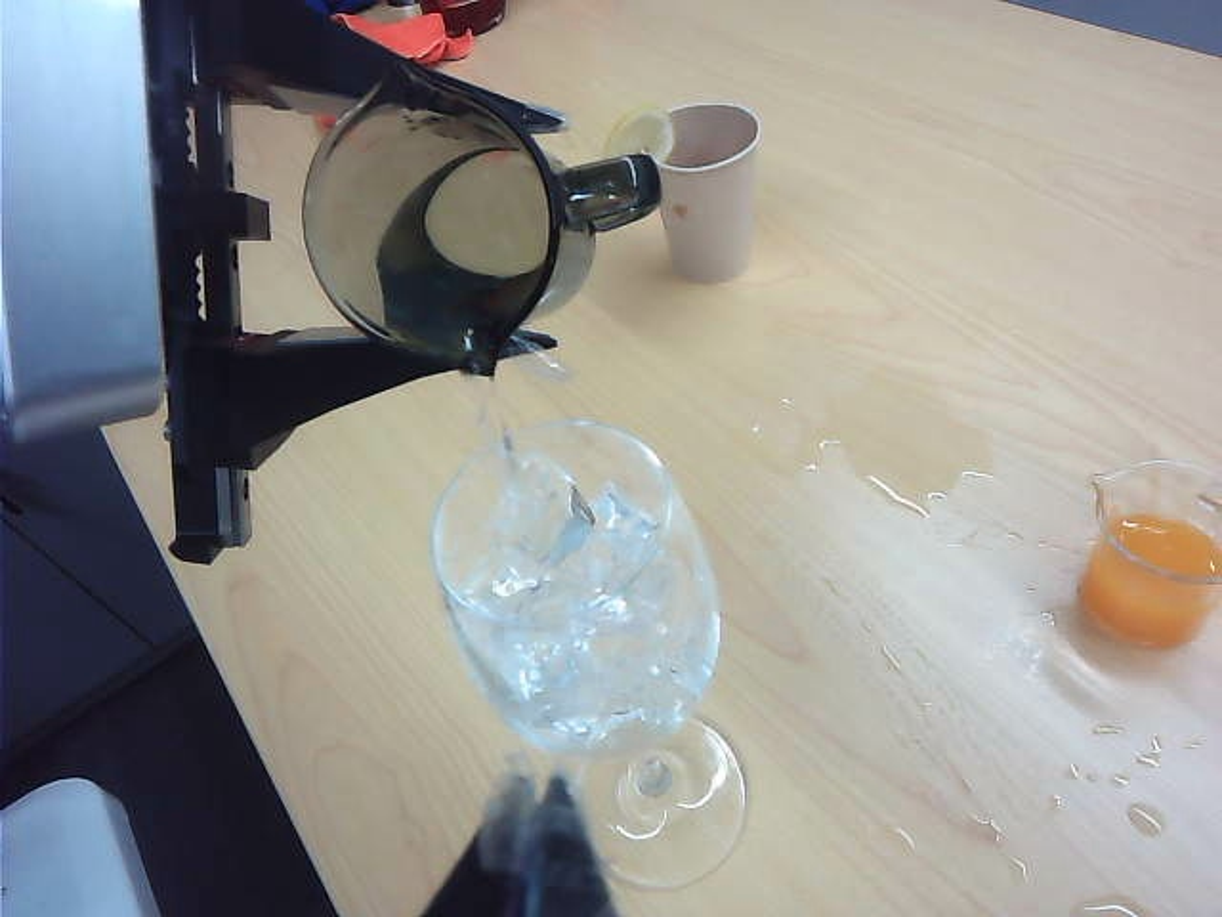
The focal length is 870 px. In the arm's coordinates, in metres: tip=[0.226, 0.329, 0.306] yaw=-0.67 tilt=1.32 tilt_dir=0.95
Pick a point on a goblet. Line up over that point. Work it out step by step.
Goblet: at (575, 595)
Spot straight below the gripper: below the picture
Error right in the picture ≈ -0.023 m
Error up in the picture ≈ 0.100 m
Picture right, in the arm's axes = (cos(yaw), sin(yaw)) = (cos(-0.67), sin(-0.67)) = (0.784, -0.621)
Picture up, in the arm's axes = (-sin(yaw), cos(yaw)) = (0.621, 0.784)
Move = error right × picture right + error up × picture up = -0.023 × (0.784, -0.621) + 0.100 × (0.621, 0.784) = (0.044, 0.093) m
Goal = tip + move = (0.226, 0.329) + (0.044, 0.093) = (0.270, 0.422) m
Distance to move = √(0.044² + 0.093²) = 0.103 m
Lined up before moving (within 0.02 m)? 0.103 ≥ 0.02, so no
